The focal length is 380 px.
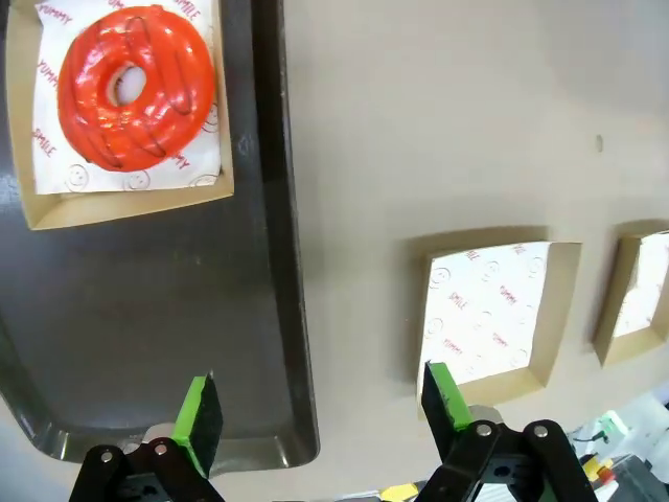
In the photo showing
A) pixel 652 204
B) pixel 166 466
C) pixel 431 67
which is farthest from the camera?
pixel 652 204

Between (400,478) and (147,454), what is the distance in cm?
34.7

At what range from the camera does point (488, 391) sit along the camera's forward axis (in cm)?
30.4

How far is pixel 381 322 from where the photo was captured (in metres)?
0.277

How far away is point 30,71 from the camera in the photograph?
161mm

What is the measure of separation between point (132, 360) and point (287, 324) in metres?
0.125

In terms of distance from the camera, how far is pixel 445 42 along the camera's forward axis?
212mm

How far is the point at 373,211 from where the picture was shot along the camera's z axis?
0.806 feet

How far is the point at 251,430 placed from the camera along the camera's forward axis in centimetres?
29.4

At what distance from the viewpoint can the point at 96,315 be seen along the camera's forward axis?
238 mm

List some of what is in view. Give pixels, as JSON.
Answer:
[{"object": "boxed red donut", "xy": [137, 86]}]

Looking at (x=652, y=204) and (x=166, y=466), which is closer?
(x=166, y=466)

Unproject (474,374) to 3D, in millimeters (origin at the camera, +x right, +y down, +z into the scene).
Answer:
(131, 104, 311)

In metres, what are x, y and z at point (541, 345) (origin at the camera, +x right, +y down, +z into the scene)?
(0.192, 0.078, 0.296)

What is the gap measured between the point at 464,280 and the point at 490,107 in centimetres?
12.9

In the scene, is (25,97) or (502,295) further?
(502,295)

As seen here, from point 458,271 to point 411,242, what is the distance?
0.046m

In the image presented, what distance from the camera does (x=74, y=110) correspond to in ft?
0.518
